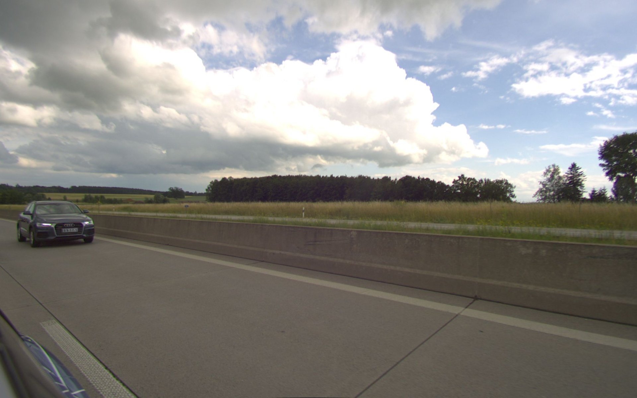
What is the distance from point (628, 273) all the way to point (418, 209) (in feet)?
87.7

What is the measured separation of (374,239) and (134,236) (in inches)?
435

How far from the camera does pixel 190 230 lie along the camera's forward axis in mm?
10635

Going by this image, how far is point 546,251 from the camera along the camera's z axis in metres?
4.48

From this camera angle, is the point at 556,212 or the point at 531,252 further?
the point at 556,212

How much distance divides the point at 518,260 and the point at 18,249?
14.1 metres

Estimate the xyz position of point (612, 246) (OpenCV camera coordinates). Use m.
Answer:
(3.73, 0.59, 4.12)

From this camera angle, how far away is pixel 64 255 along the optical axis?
9.73 meters

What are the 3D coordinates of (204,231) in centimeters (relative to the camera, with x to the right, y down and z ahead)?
(-333, 98, 1011)

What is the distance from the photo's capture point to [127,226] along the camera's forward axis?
14.1 meters

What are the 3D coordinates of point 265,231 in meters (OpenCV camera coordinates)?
(-1.20, 0.82, 8.29)

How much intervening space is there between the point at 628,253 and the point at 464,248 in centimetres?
188

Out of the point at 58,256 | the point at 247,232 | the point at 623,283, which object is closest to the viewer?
the point at 623,283

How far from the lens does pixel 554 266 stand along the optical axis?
440 cm

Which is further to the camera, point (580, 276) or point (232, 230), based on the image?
point (232, 230)

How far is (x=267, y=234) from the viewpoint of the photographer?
8.20m

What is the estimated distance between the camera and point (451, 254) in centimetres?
527

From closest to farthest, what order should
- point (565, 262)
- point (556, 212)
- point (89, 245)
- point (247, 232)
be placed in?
point (565, 262) → point (247, 232) → point (89, 245) → point (556, 212)

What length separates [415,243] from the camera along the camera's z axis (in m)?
5.72

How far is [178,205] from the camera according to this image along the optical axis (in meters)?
58.8

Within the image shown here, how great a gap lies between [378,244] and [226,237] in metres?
4.88

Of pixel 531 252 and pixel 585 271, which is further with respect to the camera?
pixel 531 252

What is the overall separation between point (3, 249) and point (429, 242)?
13.4 m
